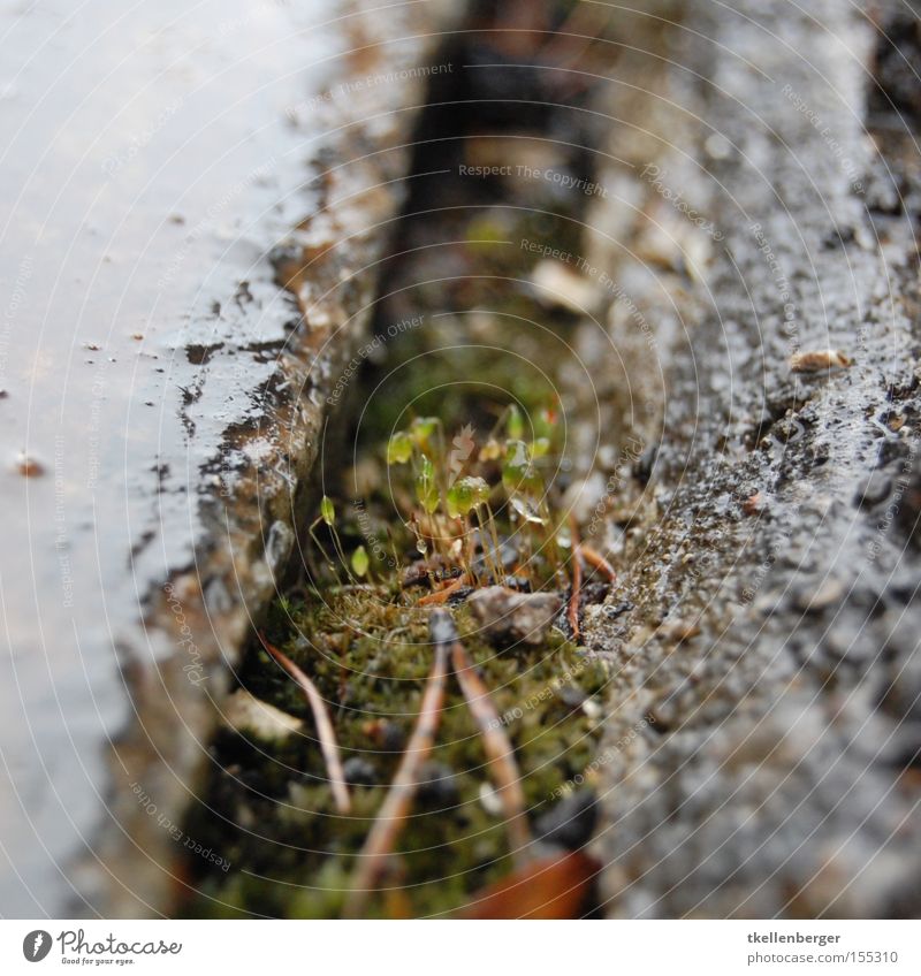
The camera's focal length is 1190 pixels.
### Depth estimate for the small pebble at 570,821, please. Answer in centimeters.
9.7 cm.

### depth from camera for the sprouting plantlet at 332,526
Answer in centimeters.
10.9 cm.

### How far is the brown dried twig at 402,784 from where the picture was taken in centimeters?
9.8 cm.

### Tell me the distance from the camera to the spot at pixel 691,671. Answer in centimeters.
10.2 cm.

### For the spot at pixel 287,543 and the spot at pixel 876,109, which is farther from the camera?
The spot at pixel 876,109.

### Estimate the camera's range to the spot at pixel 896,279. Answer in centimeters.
12.0 cm.

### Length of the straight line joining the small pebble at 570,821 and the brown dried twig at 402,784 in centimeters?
1.4 cm.

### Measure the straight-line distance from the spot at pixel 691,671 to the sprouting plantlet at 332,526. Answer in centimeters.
3.5 cm.

